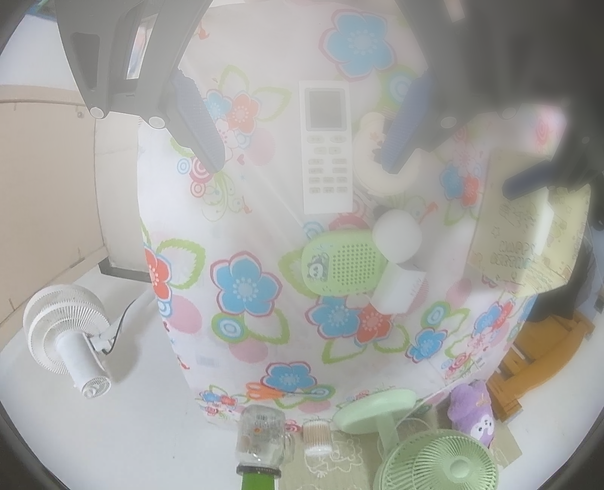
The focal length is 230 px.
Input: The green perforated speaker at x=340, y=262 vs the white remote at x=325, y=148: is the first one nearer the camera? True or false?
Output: False.
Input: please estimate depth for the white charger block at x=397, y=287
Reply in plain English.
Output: Relative to the camera, the white charger block at x=397, y=287 sits at a depth of 8.7 inches.
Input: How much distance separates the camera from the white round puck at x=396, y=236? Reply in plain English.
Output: The distance between the camera and the white round puck at x=396, y=236 comes out to 8.3 inches.
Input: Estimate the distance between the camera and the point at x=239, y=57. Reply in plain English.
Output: In camera coordinates, the point at x=239, y=57 has a depth of 6.8 inches.
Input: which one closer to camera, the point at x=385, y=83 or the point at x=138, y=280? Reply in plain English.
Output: Of the point at x=385, y=83 and the point at x=138, y=280, the lower depth value goes to the point at x=385, y=83.
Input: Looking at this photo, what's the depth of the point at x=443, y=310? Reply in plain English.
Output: The depth of the point at x=443, y=310 is 10.9 inches.
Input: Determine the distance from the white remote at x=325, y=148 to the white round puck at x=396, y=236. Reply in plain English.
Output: Measured in 3D, the distance from the white remote at x=325, y=148 to the white round puck at x=396, y=236 is 4.2 inches.
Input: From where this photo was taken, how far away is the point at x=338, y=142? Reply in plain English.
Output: The z-distance from the camera to the point at x=338, y=142 is 7.4 inches.
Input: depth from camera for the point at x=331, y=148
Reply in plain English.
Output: By my estimate, the point at x=331, y=148 is 7.4 inches from the camera.
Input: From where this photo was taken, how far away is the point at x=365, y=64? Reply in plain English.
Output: The range from the camera to the point at x=365, y=64 is 7.1 inches.
